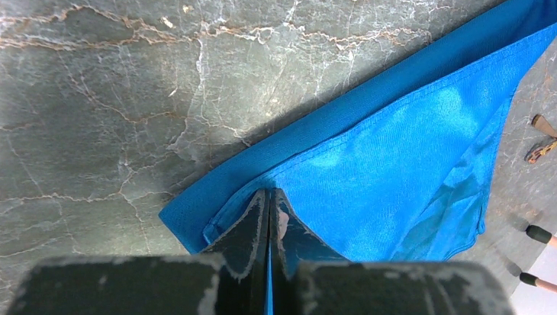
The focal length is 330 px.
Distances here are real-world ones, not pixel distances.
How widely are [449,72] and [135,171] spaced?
156 millimetres

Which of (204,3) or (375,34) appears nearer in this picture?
(204,3)

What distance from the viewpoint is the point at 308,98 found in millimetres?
142

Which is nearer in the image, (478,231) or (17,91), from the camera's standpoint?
(17,91)

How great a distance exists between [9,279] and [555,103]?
1.362 feet

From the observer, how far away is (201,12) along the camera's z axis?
102 mm

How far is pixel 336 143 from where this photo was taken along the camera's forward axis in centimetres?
15.0

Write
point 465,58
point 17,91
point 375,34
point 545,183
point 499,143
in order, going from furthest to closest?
point 545,183
point 499,143
point 465,58
point 375,34
point 17,91

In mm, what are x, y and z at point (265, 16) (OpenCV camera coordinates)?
(-5, -49, 114)

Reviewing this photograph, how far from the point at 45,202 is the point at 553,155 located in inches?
19.21

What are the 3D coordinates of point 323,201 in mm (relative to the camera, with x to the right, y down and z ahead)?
(23, 22, 168)

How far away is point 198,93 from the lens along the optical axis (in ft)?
0.373

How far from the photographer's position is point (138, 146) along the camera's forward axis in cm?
11.1

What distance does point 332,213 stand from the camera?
0.582 ft

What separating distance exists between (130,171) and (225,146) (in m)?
0.036

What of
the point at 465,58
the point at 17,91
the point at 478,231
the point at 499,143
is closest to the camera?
the point at 17,91

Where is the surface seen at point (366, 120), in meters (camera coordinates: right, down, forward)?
(0.040, -0.017, 0.152)

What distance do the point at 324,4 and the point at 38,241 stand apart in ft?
0.428

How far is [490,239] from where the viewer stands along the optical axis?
399 millimetres

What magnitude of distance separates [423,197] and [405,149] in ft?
0.172

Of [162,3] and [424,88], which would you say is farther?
[424,88]

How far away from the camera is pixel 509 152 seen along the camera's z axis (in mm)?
303

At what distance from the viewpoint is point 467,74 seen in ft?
0.553
